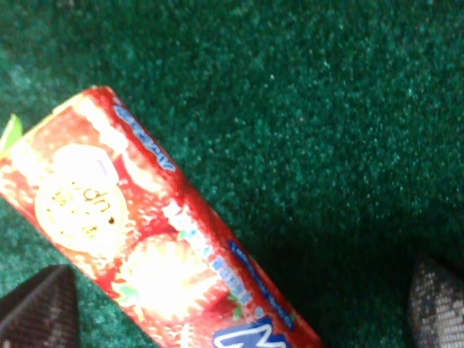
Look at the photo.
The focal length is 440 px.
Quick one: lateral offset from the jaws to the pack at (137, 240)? 0.9 inches left or so.
